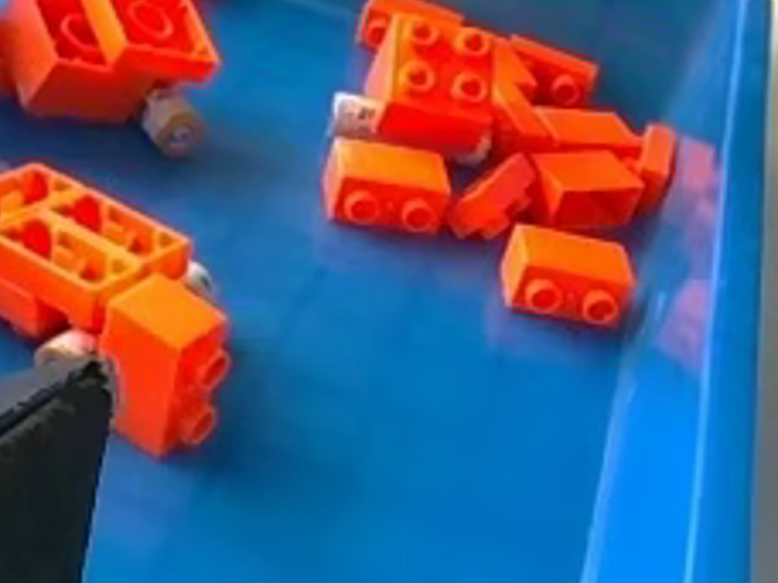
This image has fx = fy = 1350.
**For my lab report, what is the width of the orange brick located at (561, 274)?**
About 2.2 centimetres, judging by the image.

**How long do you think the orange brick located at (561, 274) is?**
I'd say 3.4 centimetres.

